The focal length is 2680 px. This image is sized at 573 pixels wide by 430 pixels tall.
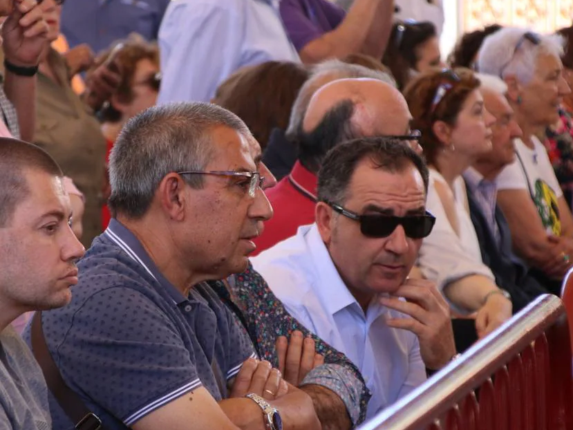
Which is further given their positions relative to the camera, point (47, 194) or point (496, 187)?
point (496, 187)

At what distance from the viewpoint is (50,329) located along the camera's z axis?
596cm

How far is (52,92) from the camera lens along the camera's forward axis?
10.5 meters

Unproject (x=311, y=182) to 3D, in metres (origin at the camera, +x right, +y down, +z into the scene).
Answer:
(0.08, -0.11, 8.82)

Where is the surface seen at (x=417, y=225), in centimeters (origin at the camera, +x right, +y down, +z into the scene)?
(38, 3, 782)

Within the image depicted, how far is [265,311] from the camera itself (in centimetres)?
726

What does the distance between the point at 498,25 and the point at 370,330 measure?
6965 mm

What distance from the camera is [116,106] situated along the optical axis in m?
12.9

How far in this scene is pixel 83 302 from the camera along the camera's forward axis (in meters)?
5.90

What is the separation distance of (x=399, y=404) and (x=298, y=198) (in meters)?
4.56

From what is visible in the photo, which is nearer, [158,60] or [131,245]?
[131,245]

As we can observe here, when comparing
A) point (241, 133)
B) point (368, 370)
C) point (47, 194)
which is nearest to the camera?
point (47, 194)

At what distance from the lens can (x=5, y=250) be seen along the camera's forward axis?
5437mm

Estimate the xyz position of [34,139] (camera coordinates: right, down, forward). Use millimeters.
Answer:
(-936, -279, 9953)

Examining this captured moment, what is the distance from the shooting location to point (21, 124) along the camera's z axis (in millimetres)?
9047

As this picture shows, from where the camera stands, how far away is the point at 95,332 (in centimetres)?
584

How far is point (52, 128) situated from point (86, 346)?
463 centimetres

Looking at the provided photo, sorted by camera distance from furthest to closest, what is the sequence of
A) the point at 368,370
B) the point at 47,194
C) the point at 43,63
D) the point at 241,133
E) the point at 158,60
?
the point at 158,60 → the point at 43,63 → the point at 368,370 → the point at 241,133 → the point at 47,194

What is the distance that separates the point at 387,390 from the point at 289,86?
1.86m

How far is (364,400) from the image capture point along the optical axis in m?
7.17

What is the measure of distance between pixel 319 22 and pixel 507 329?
744 centimetres

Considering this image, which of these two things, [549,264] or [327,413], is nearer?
[327,413]

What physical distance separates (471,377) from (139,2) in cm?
959
